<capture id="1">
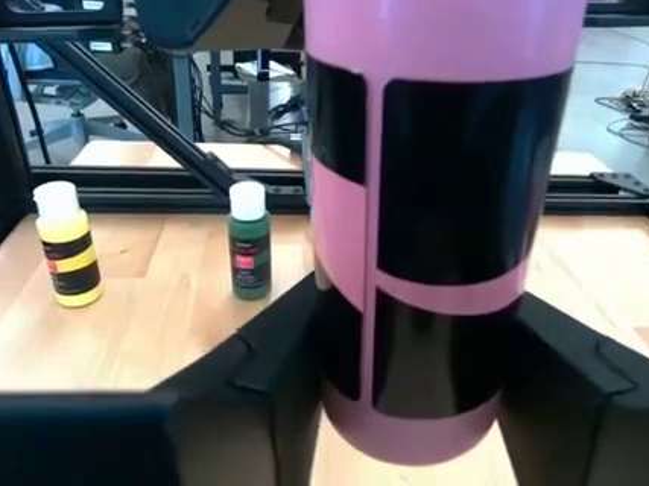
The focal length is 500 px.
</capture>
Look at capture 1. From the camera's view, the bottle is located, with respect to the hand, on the left.
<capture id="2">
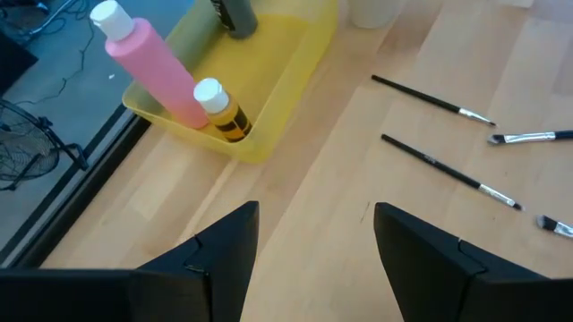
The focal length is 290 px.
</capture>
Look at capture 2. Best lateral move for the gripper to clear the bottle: right.
